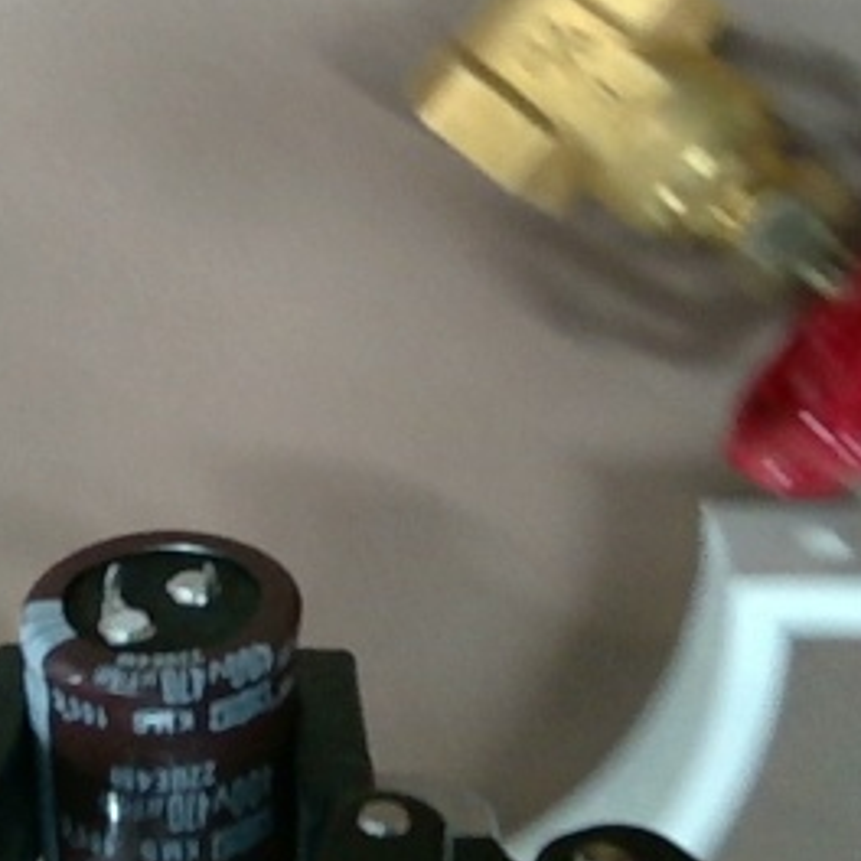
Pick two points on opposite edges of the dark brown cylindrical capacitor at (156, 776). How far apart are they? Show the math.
Physical span ≈ 2.7 cm
Edge pixels: (40, 776), (291, 776)
Span in pixels = 291 - 40 = 251 px
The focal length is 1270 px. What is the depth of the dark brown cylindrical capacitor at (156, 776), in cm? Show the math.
Depth = focal length * physical span / span in pixels = 1270 * 2.7 / 251 = 13.7 cm
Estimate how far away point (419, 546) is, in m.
0.199
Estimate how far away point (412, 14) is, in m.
0.177
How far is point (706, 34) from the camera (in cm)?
15.7
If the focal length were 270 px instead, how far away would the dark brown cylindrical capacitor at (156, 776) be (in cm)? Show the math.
Depth = focal length * physical span / span in pixels = 270 * 2.7 / 251 = 2.9 cm
